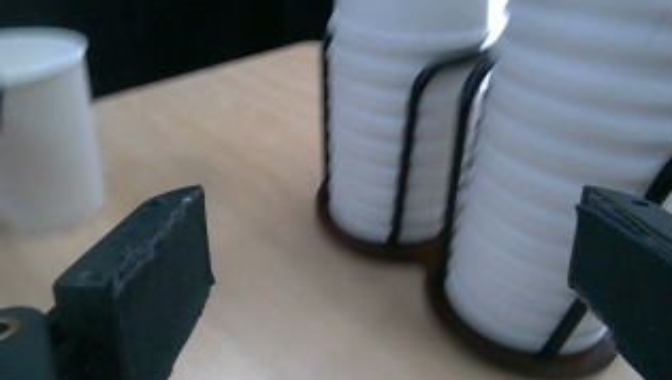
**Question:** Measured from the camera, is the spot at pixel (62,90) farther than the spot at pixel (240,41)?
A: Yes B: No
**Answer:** B: No

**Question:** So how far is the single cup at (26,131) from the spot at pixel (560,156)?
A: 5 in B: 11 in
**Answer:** B: 11 in

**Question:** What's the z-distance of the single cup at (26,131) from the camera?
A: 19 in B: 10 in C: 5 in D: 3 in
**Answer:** B: 10 in

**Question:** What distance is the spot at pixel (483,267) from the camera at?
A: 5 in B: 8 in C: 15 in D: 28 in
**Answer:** B: 8 in

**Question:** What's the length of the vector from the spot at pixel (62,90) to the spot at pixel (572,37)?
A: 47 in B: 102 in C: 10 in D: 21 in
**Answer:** C: 10 in

